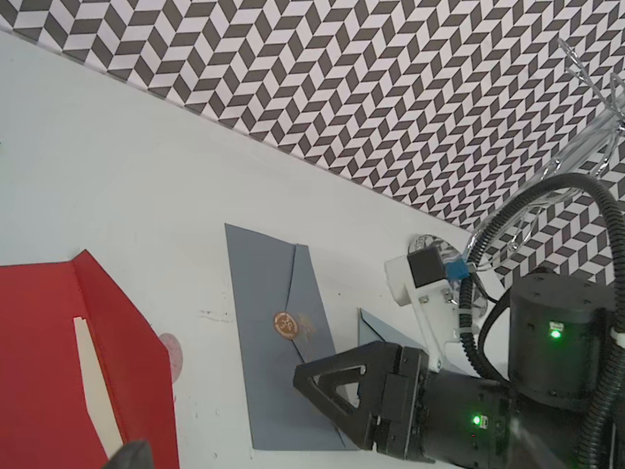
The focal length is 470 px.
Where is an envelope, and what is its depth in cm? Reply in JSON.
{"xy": [268, 265], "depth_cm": 52.1}
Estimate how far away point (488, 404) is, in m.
0.31
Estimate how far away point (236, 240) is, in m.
0.52
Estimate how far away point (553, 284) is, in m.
0.29
